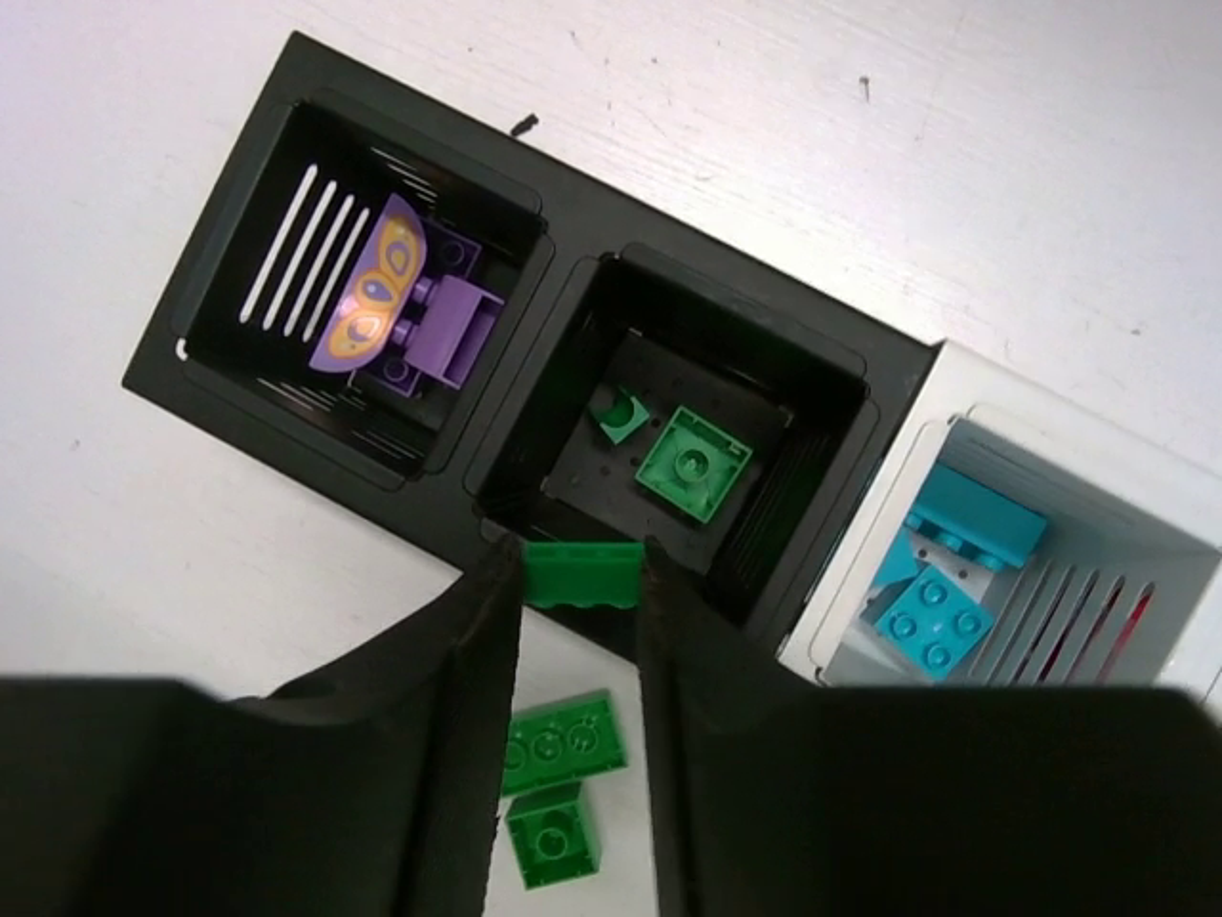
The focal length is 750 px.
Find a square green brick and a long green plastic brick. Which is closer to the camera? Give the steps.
Square green brick: pixel (694, 463), depth ≈ 28.3 cm
Long green plastic brick: pixel (566, 740), depth ≈ 31.7 cm
Compare the depths: 28.3 < 31.7
Closer to the camera: square green brick
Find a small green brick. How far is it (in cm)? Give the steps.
Pixel: (554, 835)
Edges: (542, 792), (564, 879)
Apparent size = √((564 - 542)² + (879 - 792)²) = 90 px
Physical size ≈ 3.6 cm
Distance = focal length × physical size / apparent size = 750 × 3.6 / 90 = 30.0 cm
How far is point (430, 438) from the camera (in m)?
0.284
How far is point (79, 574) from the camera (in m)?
0.340
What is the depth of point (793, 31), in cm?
31.3
